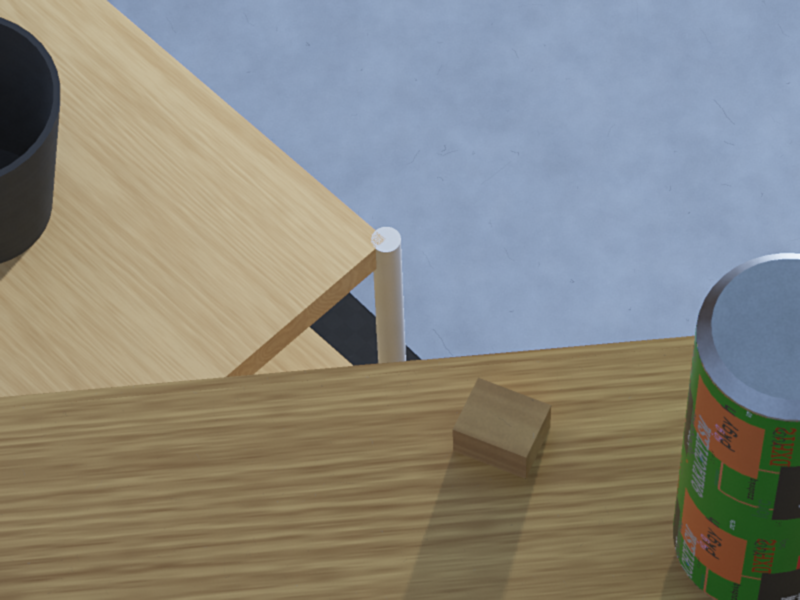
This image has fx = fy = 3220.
Tell me the distance from the camera to point [322, 279]. 140.0cm
Next: depth of point [326, 321] minus depth of point [574, 521]. 74.6cm
Estimate the camera's range to the block seen at [501, 428]. 101.0cm
Need to know the nearer one: point [644, 555] or point [692, 18]. point [644, 555]
Quick check: how far is the block seen at [501, 428] from point [29, 422]? 15.2cm
Point [29, 422] closer than 300cm to the lens? Write 1 for yes and 0 for no. 1
